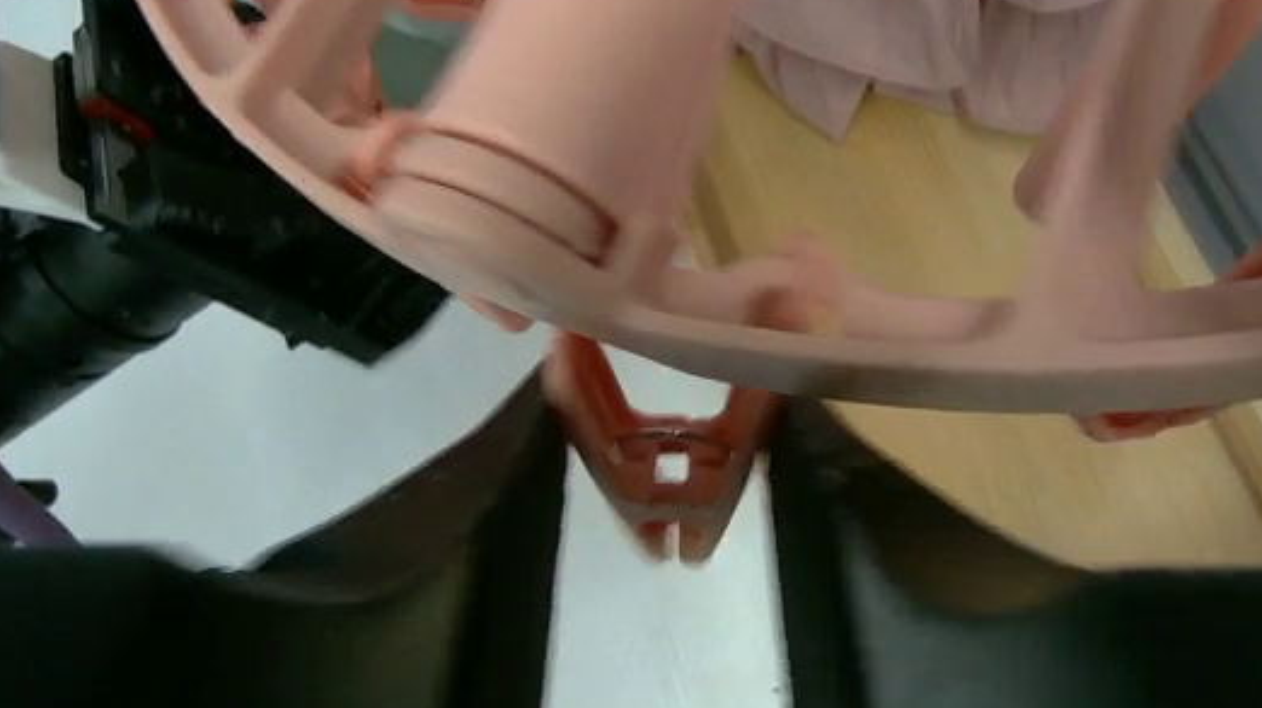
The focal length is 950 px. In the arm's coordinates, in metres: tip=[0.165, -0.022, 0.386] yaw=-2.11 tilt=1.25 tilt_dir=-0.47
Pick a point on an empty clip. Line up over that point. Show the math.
Empty clip: pixel (670, 465)
Going straight down, the gripper lands at: (667, 370)
Gap right in the image ≈ 0.004 m
Gap up in the image ≈ -0.016 m
Image right, in the arm's axes = (cos(yaw), sin(yaw)) = (cos(-2.11), sin(-2.11)) = (-0.513, -0.858)
Image up, in the arm's axes = (-sin(yaw), cos(yaw)) = (0.858, -0.513)
Move = gap right × image right + gap up × image up = 0.004 × (-0.513, -0.858) + (-0.016) × (0.858, -0.513) = (-0.016, 0.005) m
Goal = tip + move = (0.165, -0.022) + (-0.016, 0.005) = (0.149, -0.017) m
Distance to move = √((-0.016)² + 0.005²) = 0.017 m
Lined up before the move (within 0.02 m)? 0.017 < 0.02, so yes
